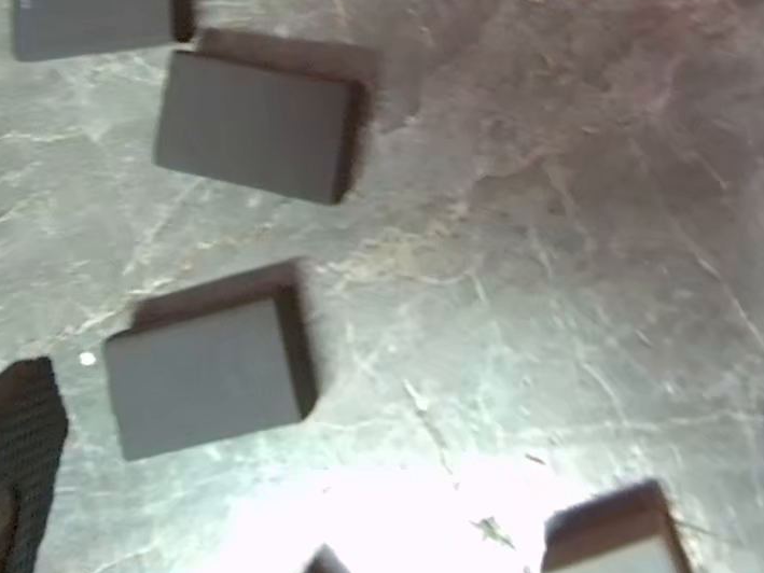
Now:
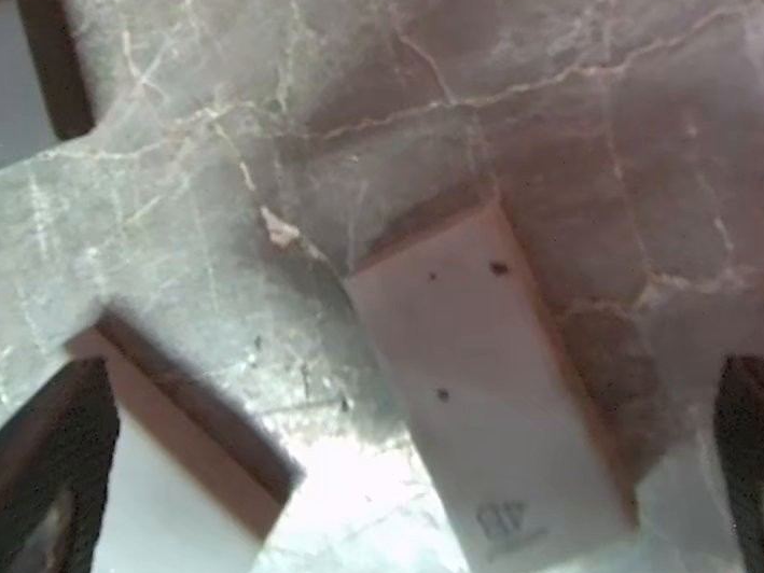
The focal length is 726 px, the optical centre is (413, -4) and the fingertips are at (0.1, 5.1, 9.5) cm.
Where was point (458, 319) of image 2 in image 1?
out of view
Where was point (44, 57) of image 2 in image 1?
[290, 348]
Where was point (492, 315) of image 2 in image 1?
out of view
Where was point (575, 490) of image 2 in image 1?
out of view
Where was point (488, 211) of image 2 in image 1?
[661, 536]
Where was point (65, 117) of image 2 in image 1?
[304, 399]
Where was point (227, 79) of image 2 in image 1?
[435, 376]
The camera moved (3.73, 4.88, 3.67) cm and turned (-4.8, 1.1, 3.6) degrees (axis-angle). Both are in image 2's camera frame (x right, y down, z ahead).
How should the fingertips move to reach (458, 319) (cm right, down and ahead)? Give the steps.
Match in image 1: out of view, so can't triangulate
Estimated depth ≈ 10.4 cm
Right of the camera ≈ 0.6 cm
Down from the camera ≈ 4.3 cm
Offset = (right, down, depth) - fingertips = (0.6, 4.3, 10.4) - (0.1, 5.1, 9.5) = (0.5, -0.8, 0.9) cm
Is that point where the fingertips would close? maybe
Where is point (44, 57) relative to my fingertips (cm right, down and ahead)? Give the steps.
Match in image 1: (290, 348)
Lens distortion: small
Without the rotation = (290, 348) rotated by (4.8, -1.1, -3.6) degrees = (300, 284)
Disparity in x = 300 - 44 = 256 px
Pixels from centre = 300 - 413 = -113 px
Depth = (focal length · move right - pixels from centre · move ahead) / disparity = (726 · 3.73 - (-113) · 3.67) / 256 = (2707.98 - (-414.71)) / 256 = 3122.69 / 256 = 12.2 cm
Right of the camera = (x - centre x) · depth / focal length = (44 - 413) · 12.2 / 726 = -6.2 cm
Down from the camera = (y - centre y) · depth / focal length = (57 - (-4)) · 12.2 / 726 = 1.0 cm
Offset = (right, down, depth) - fingertips = (-6.2, 1.0, 12.2) - (0.1, 5.1, 9.5) = (-6.3, -4.1, 2.7) cm
Is that point where the fingertips would close? no
